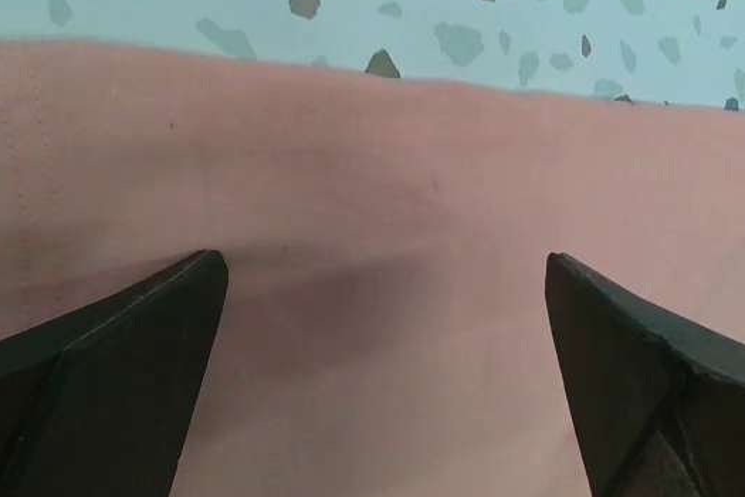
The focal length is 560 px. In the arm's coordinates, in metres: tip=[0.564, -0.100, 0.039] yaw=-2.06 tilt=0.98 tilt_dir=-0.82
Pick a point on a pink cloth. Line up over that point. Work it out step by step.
Pink cloth: pixel (386, 217)
Spot straight below the gripper: (350, 257)
Gap right in the picture ~ 0.012 m
Gap up in the picture ~ 0.012 m
Picture right, in the arm's axes = (cos(yaw), sin(yaw)) = (cos(-2.06), sin(-2.06)) = (-0.470, -0.883)
Picture up, in the arm's axes = (-sin(yaw), cos(yaw)) = (0.883, -0.470)
Move = gap right * picture right + gap up * picture up = 0.012 * (-0.470, -0.883) + 0.012 * (0.883, -0.470) = (0.005, -0.016) m
Target = tip + move = (0.564, -0.100) + (0.005, -0.016) = (0.569, -0.116) m
Distance to move = sqrt(0.005**2 + (-0.016)**2) = 0.017 m
Already lined up (within 0.02 m)? 0.017 < 0.02, so yes
